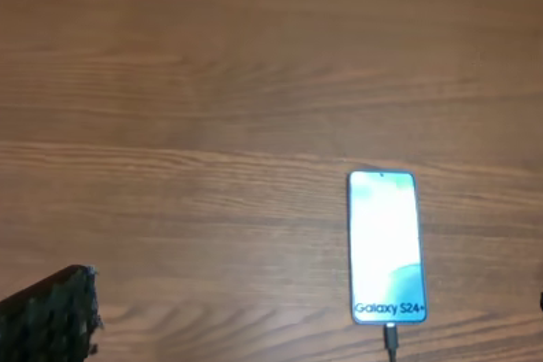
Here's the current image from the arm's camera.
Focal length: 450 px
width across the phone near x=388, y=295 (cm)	8
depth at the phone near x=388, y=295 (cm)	45
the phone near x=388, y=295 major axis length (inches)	6
